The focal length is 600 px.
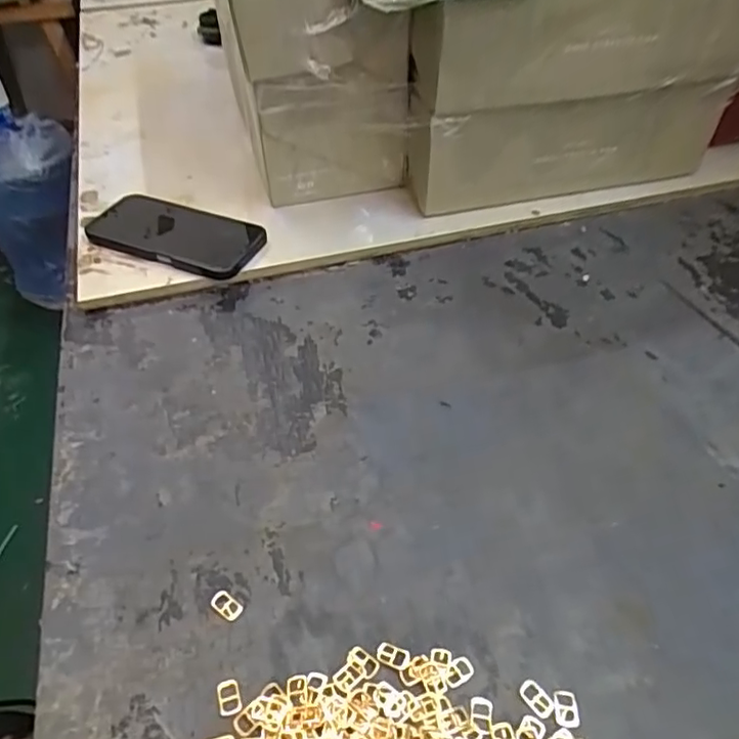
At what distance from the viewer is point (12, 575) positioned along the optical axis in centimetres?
110.6

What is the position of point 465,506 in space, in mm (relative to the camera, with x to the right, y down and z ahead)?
(64, 93, 400)

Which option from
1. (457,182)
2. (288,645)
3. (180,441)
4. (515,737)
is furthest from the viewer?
(457,182)

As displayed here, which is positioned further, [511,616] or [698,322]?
[698,322]

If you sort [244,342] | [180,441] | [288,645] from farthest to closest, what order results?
[244,342] > [180,441] > [288,645]

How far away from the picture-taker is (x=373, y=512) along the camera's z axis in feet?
1.299

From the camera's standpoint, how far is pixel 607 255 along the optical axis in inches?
22.92

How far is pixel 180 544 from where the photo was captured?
1.232 ft

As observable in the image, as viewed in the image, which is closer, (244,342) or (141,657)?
(141,657)

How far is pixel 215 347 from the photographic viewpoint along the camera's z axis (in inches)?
19.90

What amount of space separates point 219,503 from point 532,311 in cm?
31.1

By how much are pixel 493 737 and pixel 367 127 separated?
1.615 feet

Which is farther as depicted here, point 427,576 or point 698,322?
point 698,322

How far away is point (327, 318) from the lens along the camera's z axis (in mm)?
528

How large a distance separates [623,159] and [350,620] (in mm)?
515

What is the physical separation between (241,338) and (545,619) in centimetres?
32.6

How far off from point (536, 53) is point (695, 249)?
0.236m

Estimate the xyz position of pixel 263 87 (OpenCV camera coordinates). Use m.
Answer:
(-0.093, -0.243, 0.539)

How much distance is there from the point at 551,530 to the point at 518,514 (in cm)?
2.3

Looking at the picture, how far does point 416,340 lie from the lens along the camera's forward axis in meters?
0.511

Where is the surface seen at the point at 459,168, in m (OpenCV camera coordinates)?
(0.082, -0.183, 0.572)

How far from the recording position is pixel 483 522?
39.0cm

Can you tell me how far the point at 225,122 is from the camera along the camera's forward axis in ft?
2.776
